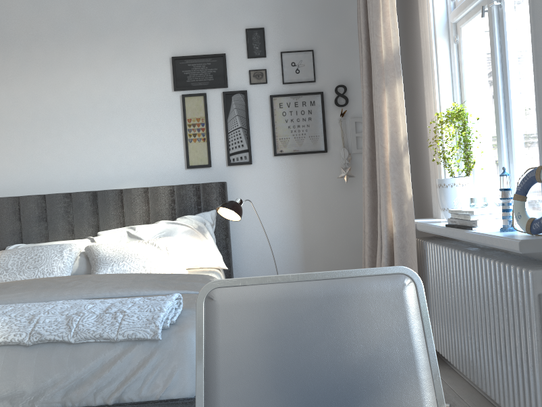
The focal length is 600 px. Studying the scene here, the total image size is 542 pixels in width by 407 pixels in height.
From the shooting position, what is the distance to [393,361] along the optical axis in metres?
1.07

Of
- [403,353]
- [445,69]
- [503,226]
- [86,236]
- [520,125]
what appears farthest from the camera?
[86,236]

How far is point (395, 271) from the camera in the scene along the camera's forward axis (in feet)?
3.66

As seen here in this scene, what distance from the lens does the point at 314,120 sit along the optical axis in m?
4.08

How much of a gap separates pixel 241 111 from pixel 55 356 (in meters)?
2.49

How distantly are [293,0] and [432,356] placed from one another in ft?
11.2

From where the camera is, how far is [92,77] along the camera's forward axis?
4047 millimetres

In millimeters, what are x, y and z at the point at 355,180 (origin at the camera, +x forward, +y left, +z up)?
(4101, -579, 160)

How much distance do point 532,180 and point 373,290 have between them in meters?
1.14

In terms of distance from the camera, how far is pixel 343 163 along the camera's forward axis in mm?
4064

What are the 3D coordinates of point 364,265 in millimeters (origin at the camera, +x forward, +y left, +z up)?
(3795, -591, -391)

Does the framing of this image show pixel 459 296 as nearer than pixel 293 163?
Yes

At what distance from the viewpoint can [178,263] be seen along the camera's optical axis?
335cm

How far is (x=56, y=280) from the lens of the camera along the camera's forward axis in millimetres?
2809

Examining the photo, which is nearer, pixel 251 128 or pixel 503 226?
pixel 503 226

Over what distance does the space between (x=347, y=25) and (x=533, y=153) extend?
2.06 m

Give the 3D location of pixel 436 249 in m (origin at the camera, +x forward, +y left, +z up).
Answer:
(2.87, -0.79, -0.22)

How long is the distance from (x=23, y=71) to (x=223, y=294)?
138 inches

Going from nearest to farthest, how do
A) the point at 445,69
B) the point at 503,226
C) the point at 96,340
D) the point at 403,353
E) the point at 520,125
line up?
the point at 403,353, the point at 96,340, the point at 503,226, the point at 520,125, the point at 445,69

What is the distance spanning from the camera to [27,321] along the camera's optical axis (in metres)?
1.98

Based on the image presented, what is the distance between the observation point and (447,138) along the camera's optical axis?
2.92m

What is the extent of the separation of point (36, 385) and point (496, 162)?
2.10 metres

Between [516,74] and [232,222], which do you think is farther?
[232,222]
